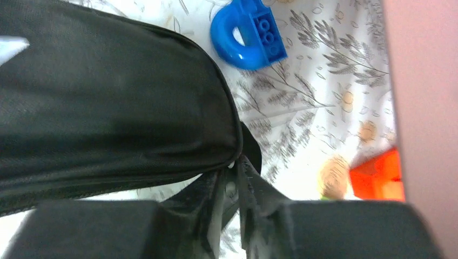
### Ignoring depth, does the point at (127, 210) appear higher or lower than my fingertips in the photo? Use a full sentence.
The point at (127, 210) is lower in the photo.

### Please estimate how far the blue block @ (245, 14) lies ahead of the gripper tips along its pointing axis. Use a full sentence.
The forward distance from the fingertips along the gripper's axis to the blue block @ (245, 14) is 0.07 metres.

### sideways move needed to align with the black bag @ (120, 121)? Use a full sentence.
The left/right displacement of the black bag @ (120, 121) relative to the tool tip is 0.06 metres left.

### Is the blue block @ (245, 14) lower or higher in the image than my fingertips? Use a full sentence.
In the image, the blue block @ (245, 14) appears higher than the fingertips.

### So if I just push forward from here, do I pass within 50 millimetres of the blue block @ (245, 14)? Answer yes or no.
No

